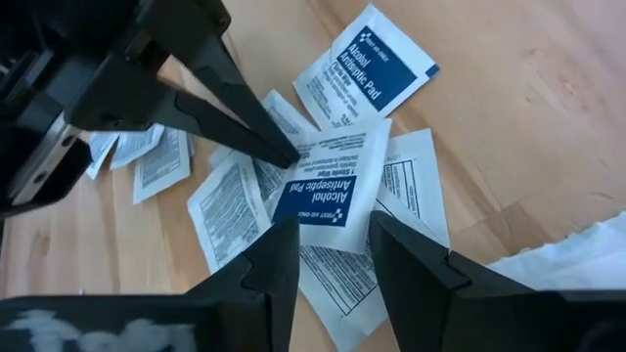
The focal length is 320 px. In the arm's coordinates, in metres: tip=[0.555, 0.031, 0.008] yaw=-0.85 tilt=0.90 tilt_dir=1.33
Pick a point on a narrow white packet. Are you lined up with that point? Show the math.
Narrow white packet: at (225, 204)
Where the gripper would land if it went straight down: (347, 231)
Gap right in the picture: about -0.068 m
Gap up in the picture: about 0.020 m
Picture right, in the arm's axes = (cos(yaw), sin(yaw)) = (cos(-0.85), sin(-0.85)) = (0.660, -0.751)
Picture up, in the arm's axes = (-sin(yaw), cos(yaw)) = (0.751, 0.660)
Move = gap right * picture right + gap up * picture up = -0.068 * (0.660, -0.751) + 0.020 * (0.751, 0.660) = (-0.030, 0.064) m
Goal = tip + move = (0.555, 0.031) + (-0.030, 0.064) = (0.525, 0.095) m
Distance to move = sqrt((-0.030)^2 + 0.064^2) = 0.071 m
Lined up (within 0.02 m)? 0.071 >= 0.02, so no
